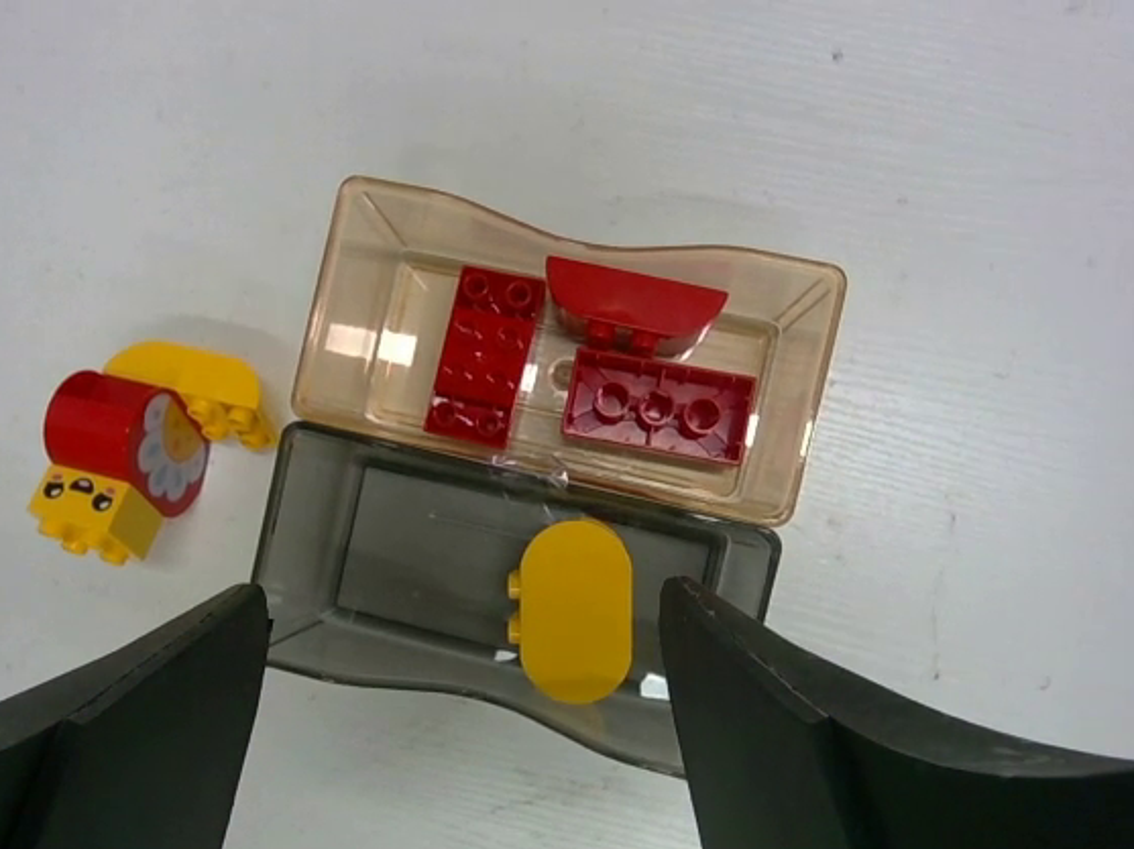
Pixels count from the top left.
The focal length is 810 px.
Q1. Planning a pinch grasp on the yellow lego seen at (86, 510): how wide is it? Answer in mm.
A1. 26

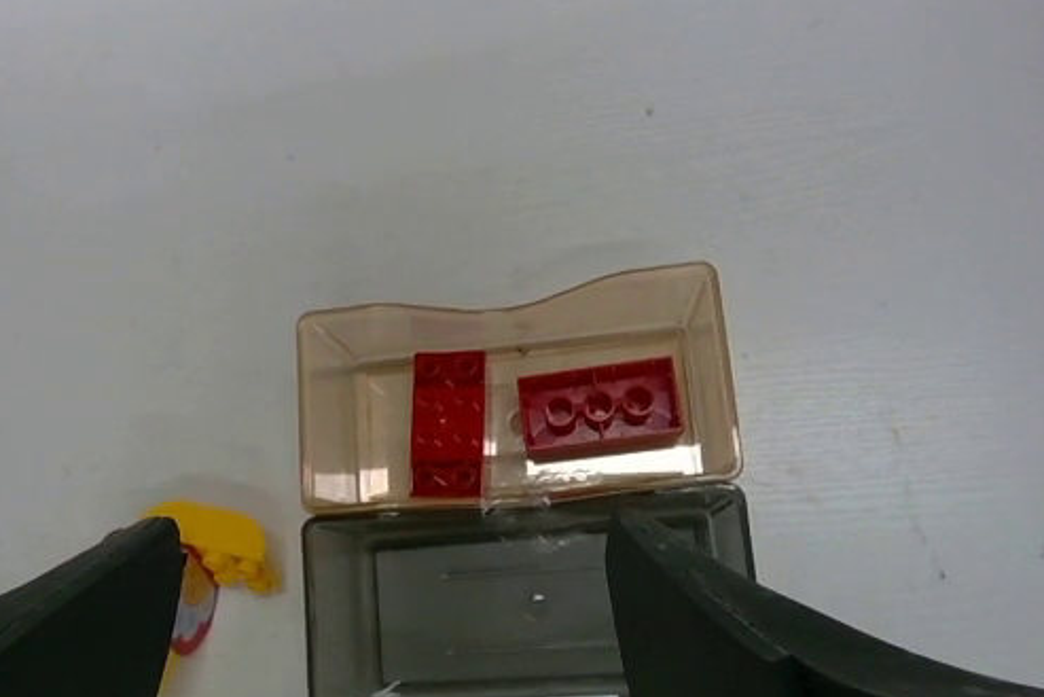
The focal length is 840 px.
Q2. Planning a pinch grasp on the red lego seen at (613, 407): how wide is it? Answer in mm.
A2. 35

